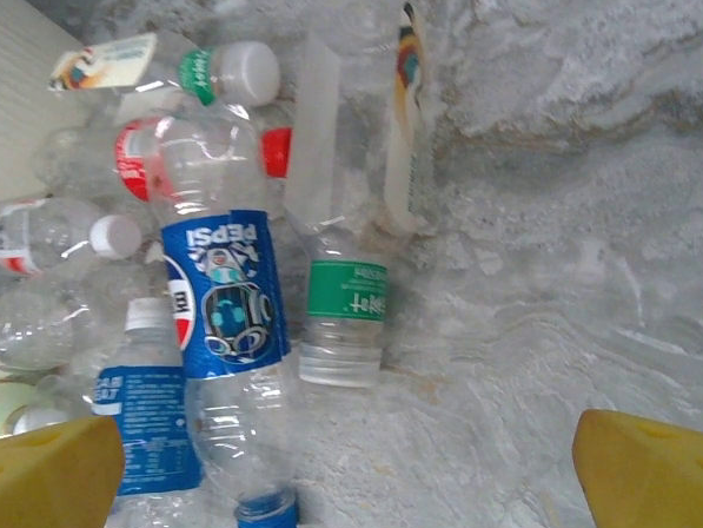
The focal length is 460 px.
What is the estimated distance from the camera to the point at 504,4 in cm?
26.2

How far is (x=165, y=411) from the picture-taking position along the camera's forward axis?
25.7cm

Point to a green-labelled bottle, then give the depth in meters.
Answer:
(345, 303), 0.214 meters

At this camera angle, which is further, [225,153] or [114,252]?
[114,252]

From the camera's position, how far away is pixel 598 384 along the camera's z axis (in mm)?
199

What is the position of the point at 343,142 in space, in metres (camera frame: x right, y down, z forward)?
(-0.005, -0.078, 0.295)

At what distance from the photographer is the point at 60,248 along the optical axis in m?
0.34

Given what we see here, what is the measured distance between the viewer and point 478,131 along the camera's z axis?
252 mm

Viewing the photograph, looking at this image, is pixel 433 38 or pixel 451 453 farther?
pixel 433 38

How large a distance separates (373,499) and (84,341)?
245mm

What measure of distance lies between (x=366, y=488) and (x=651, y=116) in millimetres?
228

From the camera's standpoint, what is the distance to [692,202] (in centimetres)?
19.8

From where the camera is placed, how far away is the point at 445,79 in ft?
0.88

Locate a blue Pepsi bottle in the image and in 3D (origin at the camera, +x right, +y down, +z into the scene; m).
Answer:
(227, 291), at (-0.059, 0.013, 0.219)

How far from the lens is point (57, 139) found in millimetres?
399

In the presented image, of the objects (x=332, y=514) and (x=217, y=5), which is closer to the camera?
(x=332, y=514)

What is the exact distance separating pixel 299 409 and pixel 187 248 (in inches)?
4.37

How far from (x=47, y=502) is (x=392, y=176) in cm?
17.8

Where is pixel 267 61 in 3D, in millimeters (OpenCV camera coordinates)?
(-56, -134, 303)
